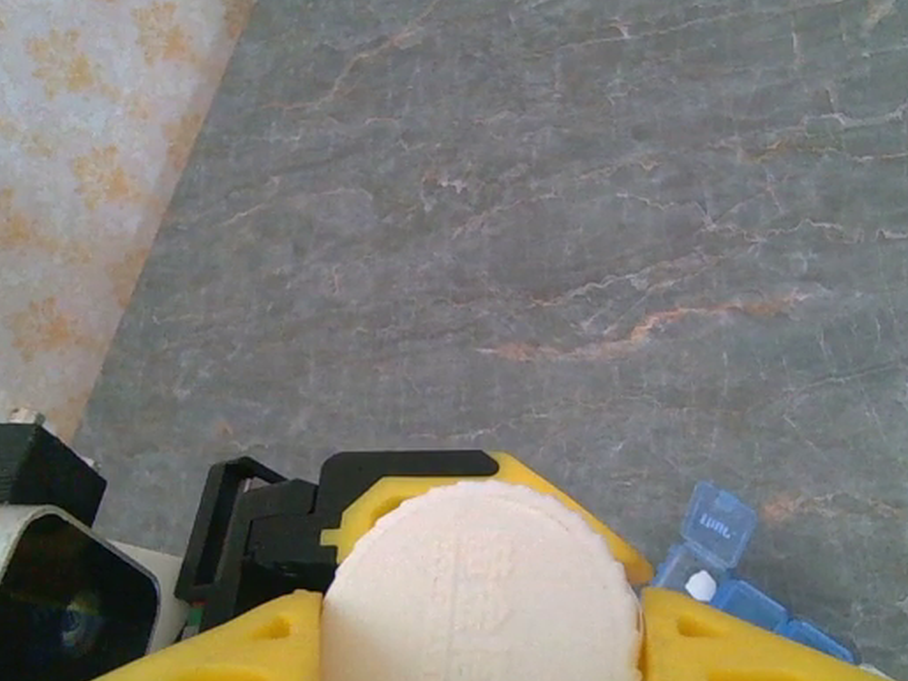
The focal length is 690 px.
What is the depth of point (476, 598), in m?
0.08
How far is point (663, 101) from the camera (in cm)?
39.6
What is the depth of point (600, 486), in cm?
36.2
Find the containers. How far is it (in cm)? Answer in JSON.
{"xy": [721, 547], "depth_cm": 30.0}
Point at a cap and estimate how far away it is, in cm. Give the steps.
Position in the image: (483, 636)
Edge pixels: (321, 640), (639, 640)
Span in the image = 639 - 321 = 318 px
Actual span ≈ 3.7 cm
Distance = focal length × actual span / span in the image = 690 × 3.7 / 318 = 8.0 cm
